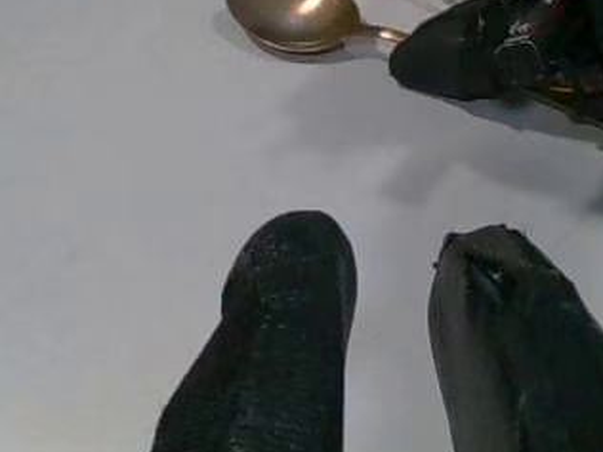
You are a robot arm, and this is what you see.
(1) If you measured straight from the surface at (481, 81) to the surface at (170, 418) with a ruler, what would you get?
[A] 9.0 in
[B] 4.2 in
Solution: [A] 9.0 in
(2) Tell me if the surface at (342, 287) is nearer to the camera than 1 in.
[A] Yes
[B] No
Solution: [B] No
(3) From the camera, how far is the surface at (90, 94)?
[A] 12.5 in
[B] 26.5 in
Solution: [A] 12.5 in
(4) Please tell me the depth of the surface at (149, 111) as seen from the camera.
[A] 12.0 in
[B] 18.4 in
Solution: [A] 12.0 in
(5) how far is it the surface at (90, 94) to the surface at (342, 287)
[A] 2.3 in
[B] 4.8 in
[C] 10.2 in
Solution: [C] 10.2 in
